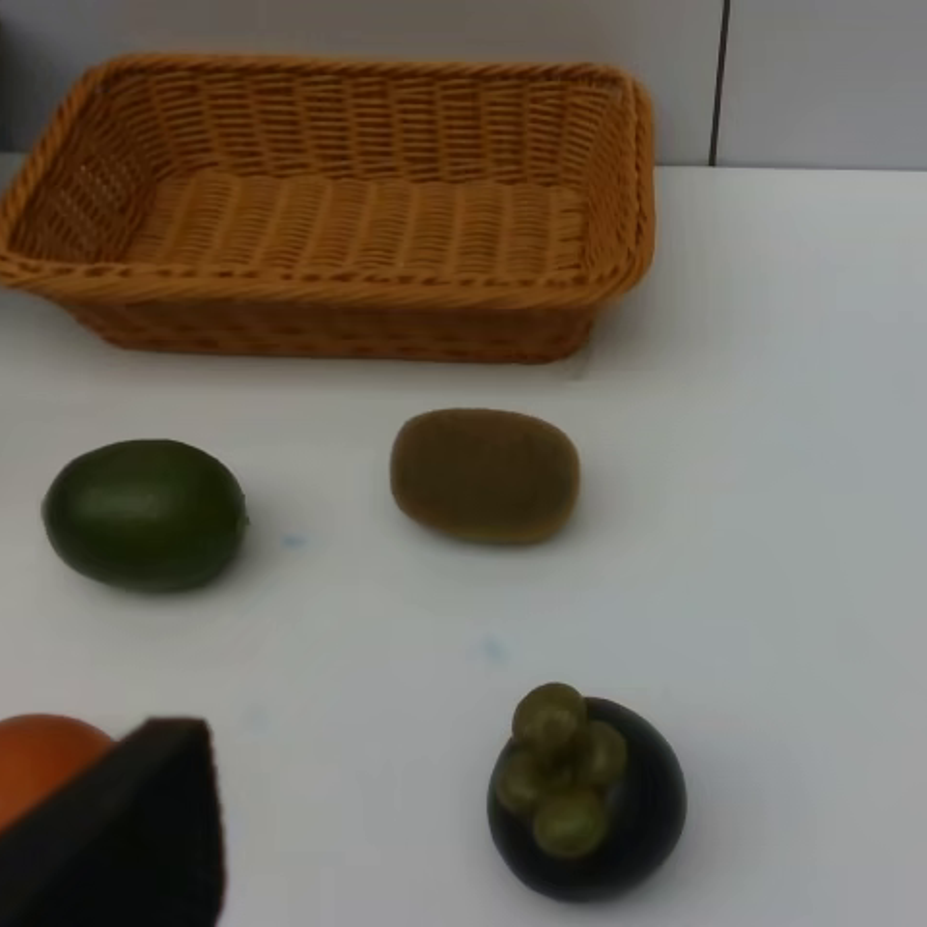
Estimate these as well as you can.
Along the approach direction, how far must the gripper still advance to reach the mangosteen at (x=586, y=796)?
0.184 m.

